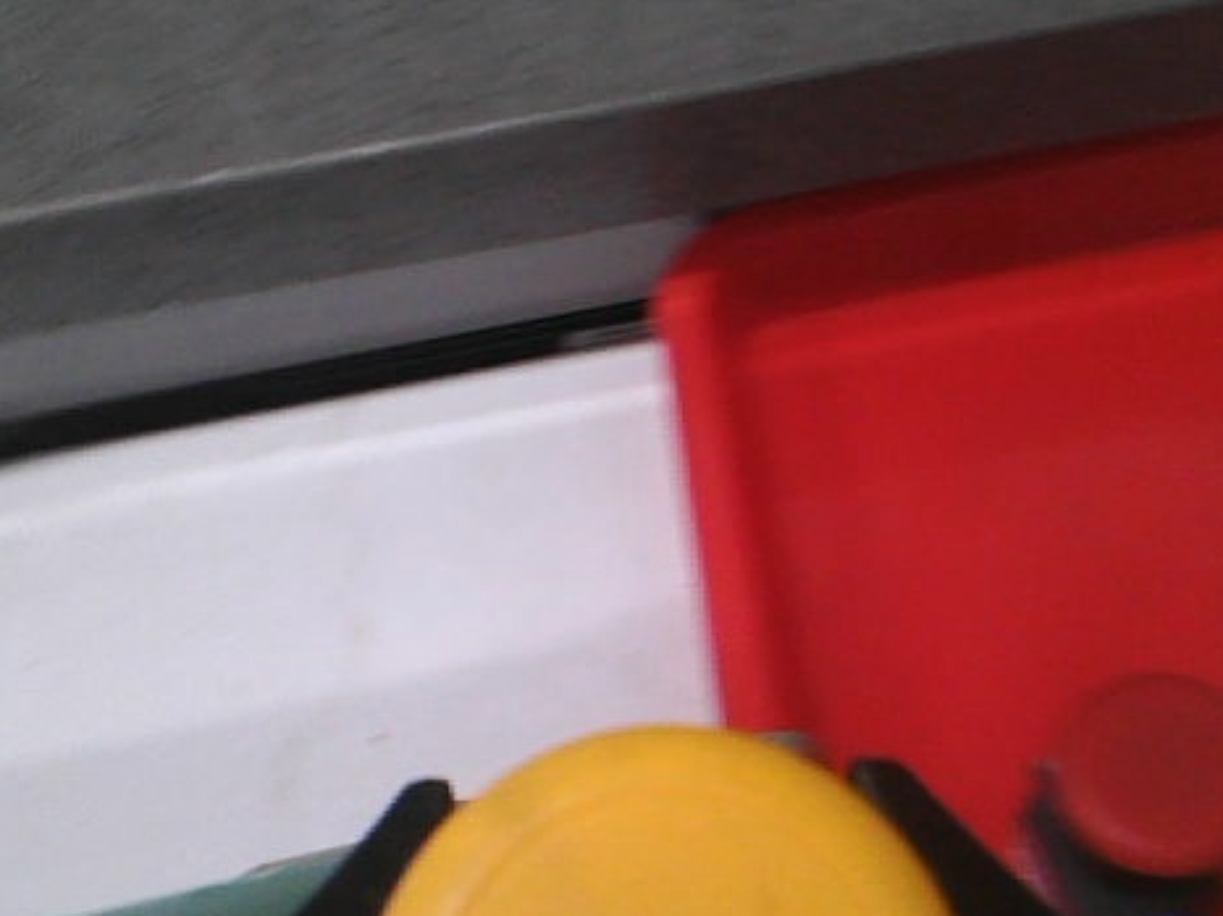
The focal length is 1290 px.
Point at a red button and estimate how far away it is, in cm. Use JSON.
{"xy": [1163, 783], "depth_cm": 23.4}
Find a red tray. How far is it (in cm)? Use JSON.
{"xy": [1030, 423], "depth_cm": 36.8}
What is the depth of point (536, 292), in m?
0.39
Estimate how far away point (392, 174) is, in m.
0.33
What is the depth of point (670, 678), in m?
0.34
